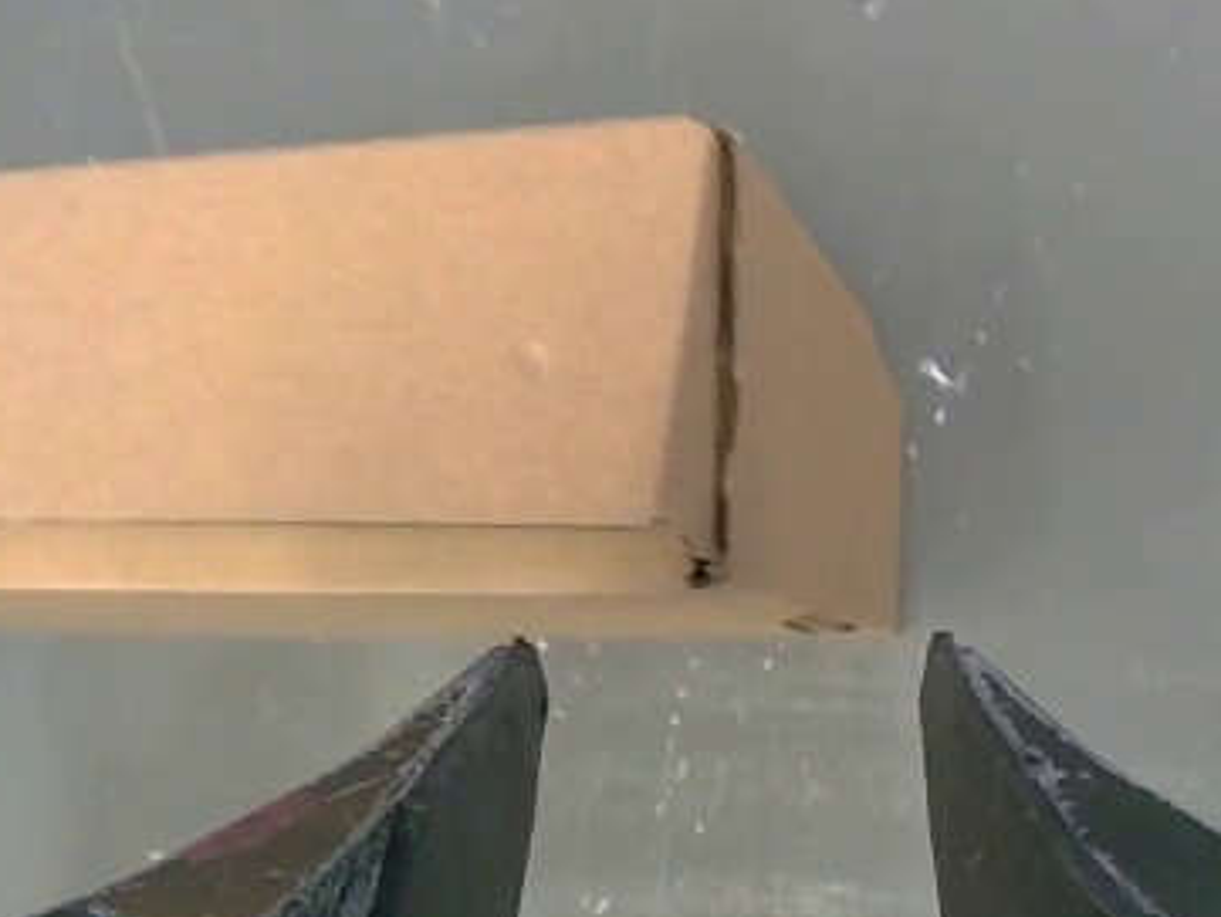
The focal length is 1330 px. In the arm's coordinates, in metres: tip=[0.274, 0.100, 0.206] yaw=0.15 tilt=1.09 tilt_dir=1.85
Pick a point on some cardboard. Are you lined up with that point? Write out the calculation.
Cardboard: at (512, 380)
Spot straight below the gripper: (918, 722)
Offset right in the picture ≈ -0.029 m
Offset up in the picture ≈ 0.036 m
Picture right, in the arm's axes = (cos(yaw), sin(yaw)) = (cos(0.15), sin(0.15)) = (0.989, 0.149)
Picture up, in the arm's axes = (-sin(yaw), cos(yaw)) = (-0.149, 0.989)
Move = offset right × picture right + offset up × picture up = -0.029 × (0.989, 0.149) + 0.036 × (-0.149, 0.989) = (-0.034, 0.031) m
Target = tip + move = (0.274, 0.100) + (-0.034, 0.031) = (0.240, 0.131) m
Distance to move = √((-0.034)² + 0.031²) = 0.046 m
Lined up (within 0.02 m)? 0.046 ≥ 0.02, so no
